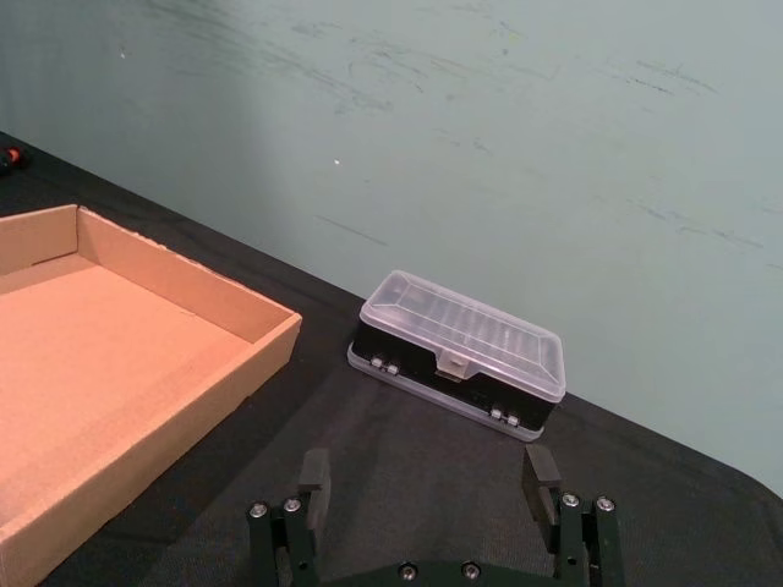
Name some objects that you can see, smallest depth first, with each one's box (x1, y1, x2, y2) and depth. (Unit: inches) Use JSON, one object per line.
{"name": "black and red object", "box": [246, 445, 625, 587], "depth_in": 4.9}
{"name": "brown cardboard box", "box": [0, 205, 301, 587], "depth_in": 11.9}
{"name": "clear plastic storage box", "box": [349, 271, 565, 440], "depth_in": 13.4}

